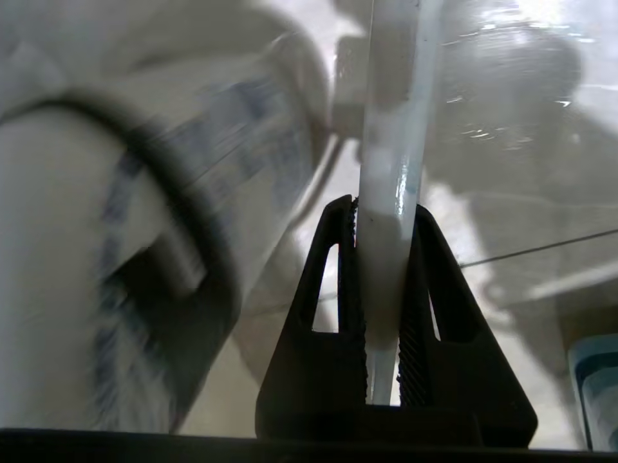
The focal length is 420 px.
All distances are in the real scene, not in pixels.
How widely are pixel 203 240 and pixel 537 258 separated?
22.8cm

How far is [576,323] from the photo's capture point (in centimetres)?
27.9

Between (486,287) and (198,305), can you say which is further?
(486,287)

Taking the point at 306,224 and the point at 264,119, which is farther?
the point at 306,224

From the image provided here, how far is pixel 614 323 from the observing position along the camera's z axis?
10.71 inches

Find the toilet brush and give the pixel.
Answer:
(394, 129)

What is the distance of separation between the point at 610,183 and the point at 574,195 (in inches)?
0.78

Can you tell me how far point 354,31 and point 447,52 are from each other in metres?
0.05

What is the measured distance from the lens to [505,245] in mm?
265

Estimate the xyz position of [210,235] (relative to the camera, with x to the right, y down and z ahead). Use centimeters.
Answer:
(-3.0, 0.1, 13.1)

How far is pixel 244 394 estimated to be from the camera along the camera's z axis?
359mm

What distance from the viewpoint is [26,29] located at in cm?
26.9

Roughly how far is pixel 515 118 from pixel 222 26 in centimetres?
17.4

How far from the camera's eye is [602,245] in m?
0.25

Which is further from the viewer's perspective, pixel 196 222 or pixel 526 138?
pixel 526 138

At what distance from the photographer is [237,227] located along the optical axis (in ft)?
0.48

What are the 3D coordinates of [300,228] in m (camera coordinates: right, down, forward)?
(-0.006, -0.002, 0.292)

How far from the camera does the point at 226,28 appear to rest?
0.24 metres
